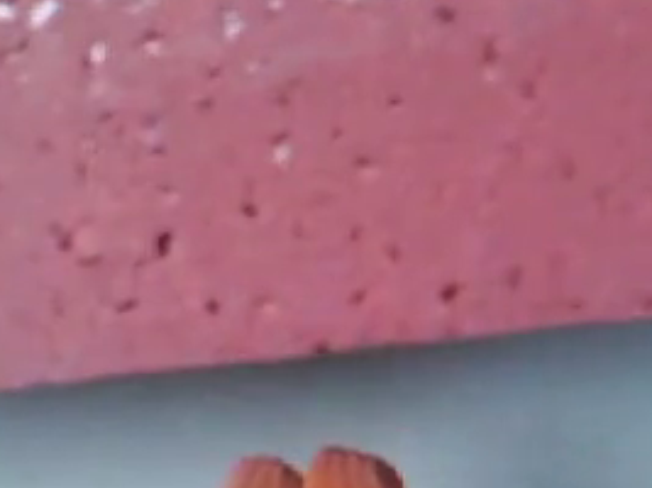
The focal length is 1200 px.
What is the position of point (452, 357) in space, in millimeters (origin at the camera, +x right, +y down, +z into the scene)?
(16, 14, 151)

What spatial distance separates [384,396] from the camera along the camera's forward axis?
153mm

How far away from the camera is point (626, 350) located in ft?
0.478

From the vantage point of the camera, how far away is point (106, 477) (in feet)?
0.533

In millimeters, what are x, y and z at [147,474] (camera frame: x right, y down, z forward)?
(-24, 31, 161)

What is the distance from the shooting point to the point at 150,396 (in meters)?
0.161

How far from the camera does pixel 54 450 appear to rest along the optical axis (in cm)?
16.4

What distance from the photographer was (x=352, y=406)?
154mm

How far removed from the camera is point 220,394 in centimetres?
15.8

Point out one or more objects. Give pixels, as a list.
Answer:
- skewed brick (269, 57)

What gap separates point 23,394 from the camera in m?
0.165
